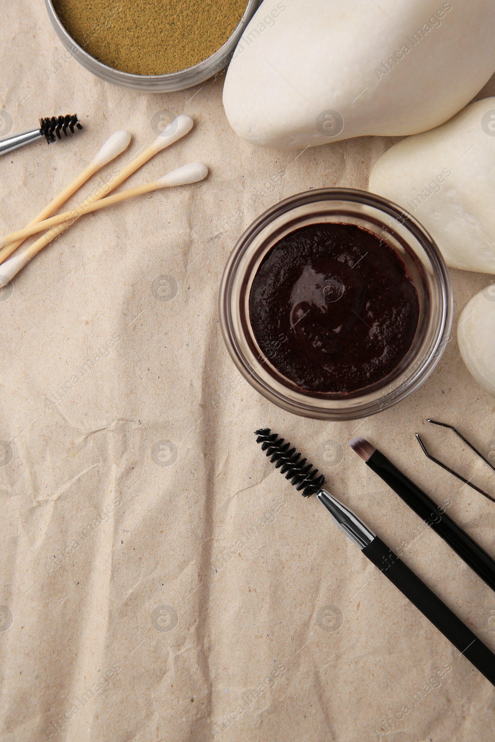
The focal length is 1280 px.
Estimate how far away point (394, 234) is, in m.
0.355
